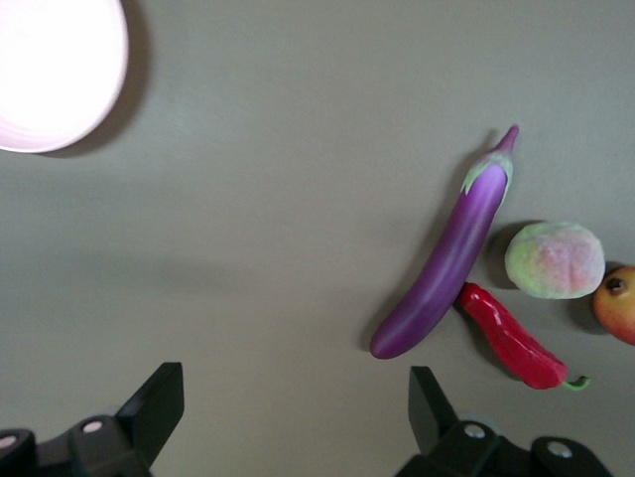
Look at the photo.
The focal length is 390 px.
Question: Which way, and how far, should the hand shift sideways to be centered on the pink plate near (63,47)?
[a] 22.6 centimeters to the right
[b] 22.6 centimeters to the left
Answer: [b] 22.6 centimeters to the left

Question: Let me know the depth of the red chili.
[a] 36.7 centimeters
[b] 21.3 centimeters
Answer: [a] 36.7 centimeters

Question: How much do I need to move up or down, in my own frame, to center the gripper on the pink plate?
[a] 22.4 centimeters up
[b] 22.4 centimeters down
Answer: [a] 22.4 centimeters up

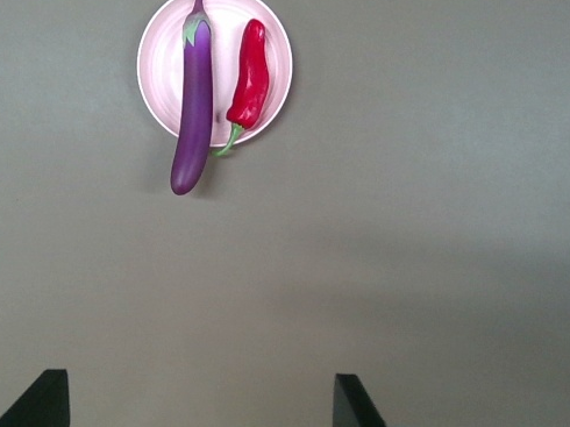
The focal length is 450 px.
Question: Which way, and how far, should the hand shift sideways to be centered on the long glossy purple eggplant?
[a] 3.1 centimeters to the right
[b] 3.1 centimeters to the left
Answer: [b] 3.1 centimeters to the left

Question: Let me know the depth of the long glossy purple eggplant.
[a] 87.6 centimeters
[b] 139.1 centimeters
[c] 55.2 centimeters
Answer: [c] 55.2 centimeters

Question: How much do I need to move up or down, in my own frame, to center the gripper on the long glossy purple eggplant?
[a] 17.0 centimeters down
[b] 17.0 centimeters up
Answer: [b] 17.0 centimeters up

